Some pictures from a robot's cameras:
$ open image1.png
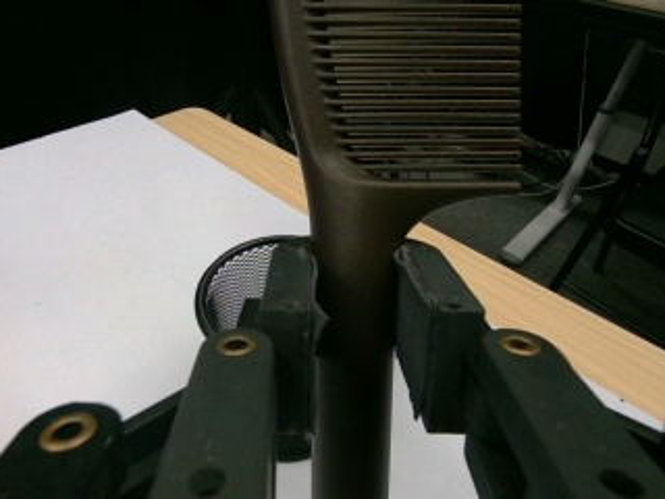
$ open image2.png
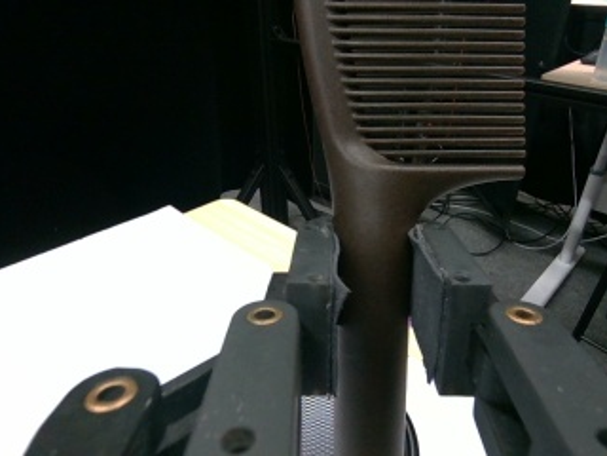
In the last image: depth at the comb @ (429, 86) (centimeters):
7.7
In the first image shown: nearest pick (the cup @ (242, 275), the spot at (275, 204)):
cup @ (242, 275)
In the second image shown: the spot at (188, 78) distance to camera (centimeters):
108.0
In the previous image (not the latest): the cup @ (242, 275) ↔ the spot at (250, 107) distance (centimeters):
141.2
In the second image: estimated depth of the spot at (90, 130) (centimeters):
94.0
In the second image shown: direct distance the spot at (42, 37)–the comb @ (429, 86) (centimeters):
96.1
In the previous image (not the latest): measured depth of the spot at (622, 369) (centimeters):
35.5
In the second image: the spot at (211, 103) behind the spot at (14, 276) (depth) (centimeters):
69.0
